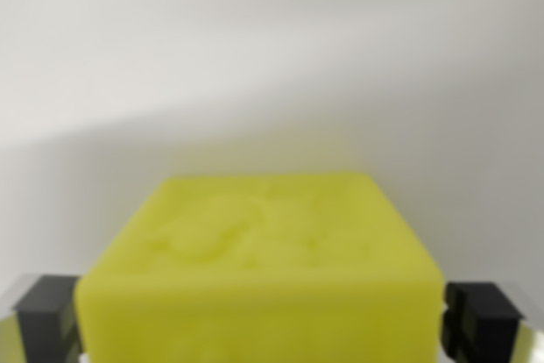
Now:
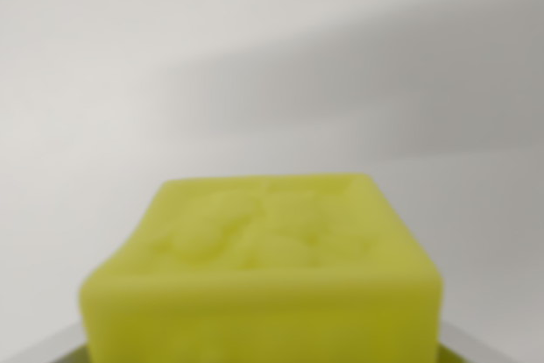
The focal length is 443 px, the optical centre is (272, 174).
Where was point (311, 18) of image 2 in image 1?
out of view
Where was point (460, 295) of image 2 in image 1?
out of view
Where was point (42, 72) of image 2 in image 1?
out of view
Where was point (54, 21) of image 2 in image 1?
out of view
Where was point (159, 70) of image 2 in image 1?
[30, 99]
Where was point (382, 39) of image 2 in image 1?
[506, 32]
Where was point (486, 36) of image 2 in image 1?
out of view
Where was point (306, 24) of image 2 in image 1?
out of view
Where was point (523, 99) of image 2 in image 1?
out of view
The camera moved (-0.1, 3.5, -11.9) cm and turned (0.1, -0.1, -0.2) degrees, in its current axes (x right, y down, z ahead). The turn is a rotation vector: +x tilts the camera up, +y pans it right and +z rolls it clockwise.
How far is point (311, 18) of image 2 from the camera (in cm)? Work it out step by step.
In image 1: out of view, so can't triangulate
Depth ~ 21.9 cm
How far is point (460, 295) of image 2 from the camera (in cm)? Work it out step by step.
In image 1: out of view, so can't triangulate
Depth ~ 26.1 cm
